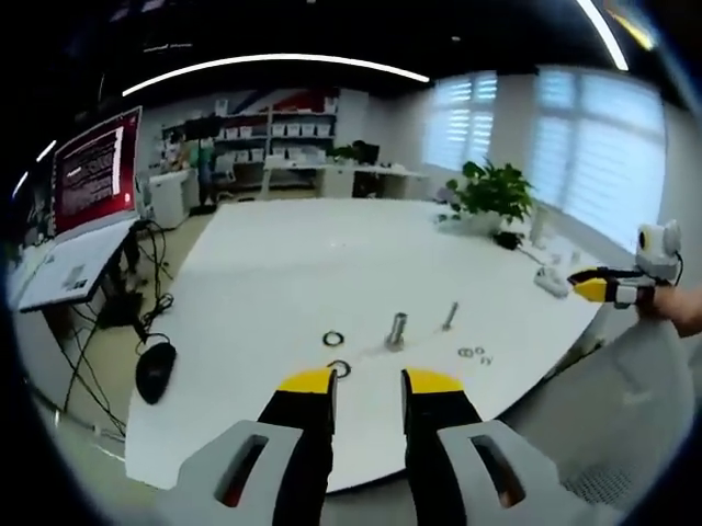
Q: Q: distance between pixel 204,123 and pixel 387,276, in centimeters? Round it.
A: Roughly 412 cm
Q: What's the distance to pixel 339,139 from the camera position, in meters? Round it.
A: Roughly 4.94 m
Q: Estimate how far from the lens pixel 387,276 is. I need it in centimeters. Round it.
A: Roughly 56 cm
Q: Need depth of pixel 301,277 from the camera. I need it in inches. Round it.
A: Roughly 20 in
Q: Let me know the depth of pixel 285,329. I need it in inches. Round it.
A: Roughly 15 in
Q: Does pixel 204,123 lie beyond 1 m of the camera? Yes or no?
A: Yes
